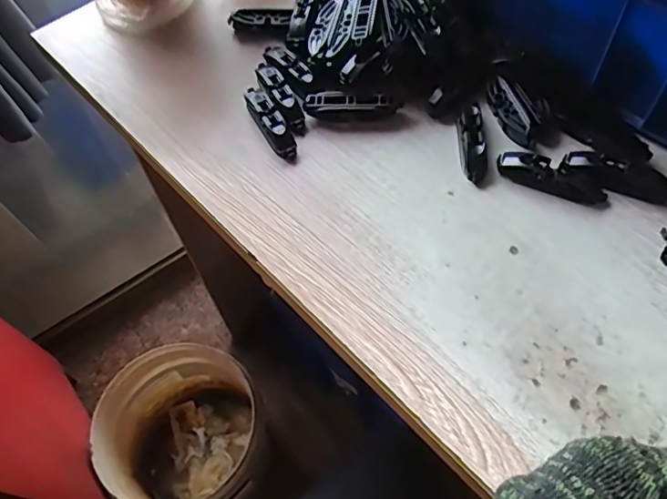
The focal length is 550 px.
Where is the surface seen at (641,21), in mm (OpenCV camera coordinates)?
(214, -159, 384)

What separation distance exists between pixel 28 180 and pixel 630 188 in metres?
1.184

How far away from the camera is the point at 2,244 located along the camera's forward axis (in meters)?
1.142

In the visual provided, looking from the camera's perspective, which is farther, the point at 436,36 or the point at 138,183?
the point at 138,183

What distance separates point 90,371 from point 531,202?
1.024 meters

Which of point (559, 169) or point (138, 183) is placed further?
point (138, 183)

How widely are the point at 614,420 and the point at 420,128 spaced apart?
0.864 ft

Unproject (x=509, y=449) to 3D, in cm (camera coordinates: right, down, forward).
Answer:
(10.5, 11.9, 32.9)

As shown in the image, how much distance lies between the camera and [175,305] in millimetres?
1238

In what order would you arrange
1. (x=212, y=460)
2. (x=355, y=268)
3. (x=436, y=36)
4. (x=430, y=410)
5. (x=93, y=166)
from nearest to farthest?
(x=430, y=410), (x=355, y=268), (x=436, y=36), (x=212, y=460), (x=93, y=166)

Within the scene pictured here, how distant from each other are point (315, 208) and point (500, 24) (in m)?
0.218

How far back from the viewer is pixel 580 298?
0.378 meters

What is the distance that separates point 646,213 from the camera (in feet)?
1.342

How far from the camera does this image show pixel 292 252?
0.412 meters

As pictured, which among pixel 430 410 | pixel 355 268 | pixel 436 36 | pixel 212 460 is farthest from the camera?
pixel 212 460

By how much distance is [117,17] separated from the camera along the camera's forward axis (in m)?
0.561

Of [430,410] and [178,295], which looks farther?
[178,295]

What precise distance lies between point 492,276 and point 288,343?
0.803 m

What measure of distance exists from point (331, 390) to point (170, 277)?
43.9 cm

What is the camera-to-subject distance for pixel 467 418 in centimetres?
34.1

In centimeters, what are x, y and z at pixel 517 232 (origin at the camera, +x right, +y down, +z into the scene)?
(13.6, -1.2, 40.8)

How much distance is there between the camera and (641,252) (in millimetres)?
393

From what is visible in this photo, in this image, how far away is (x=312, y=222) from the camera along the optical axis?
0.426 metres
